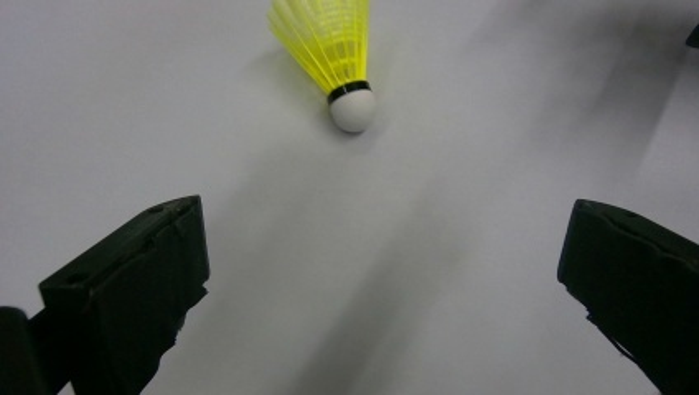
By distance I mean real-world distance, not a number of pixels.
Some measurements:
- What's the spatial distance between pixel [164, 198] and pixel [628, 343]? Round it. Don't use digits.
- eight inches
- Is pixel [142, 132] nearer the camera than pixel [172, 323], or is it the reverse?
- pixel [172, 323]
- How far back from the lens is pixel [150, 106]? Round it. Don't use digits.
- nine inches
- Estimate the true distance between pixel [172, 323] and pixel [150, 106]. Round it. Don't use digits.
- seven inches
- i need the depth for pixel [628, 343]
Round it. Don't use digits.
- three inches
